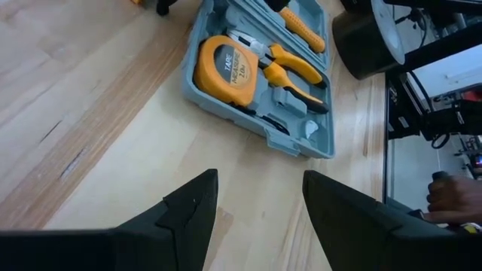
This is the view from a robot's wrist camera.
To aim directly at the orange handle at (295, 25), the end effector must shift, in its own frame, up.
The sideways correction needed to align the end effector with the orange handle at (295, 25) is 5.8 cm right.
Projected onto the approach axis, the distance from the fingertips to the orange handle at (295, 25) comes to 25.5 cm.
